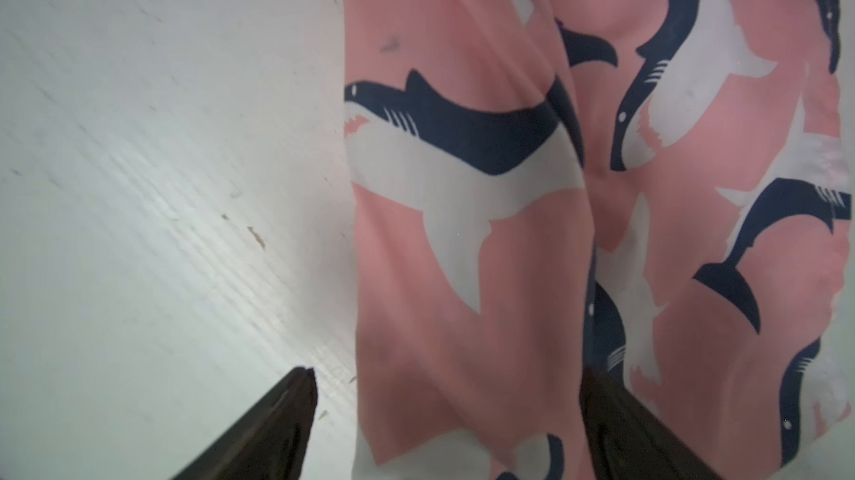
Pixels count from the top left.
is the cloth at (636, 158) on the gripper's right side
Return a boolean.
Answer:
true
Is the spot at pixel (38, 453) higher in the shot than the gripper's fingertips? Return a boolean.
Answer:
false
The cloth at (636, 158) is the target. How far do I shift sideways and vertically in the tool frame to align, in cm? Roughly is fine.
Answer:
right 10, up 4
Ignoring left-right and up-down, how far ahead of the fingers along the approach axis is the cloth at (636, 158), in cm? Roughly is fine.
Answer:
9
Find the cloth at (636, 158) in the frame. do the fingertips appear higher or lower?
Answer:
lower
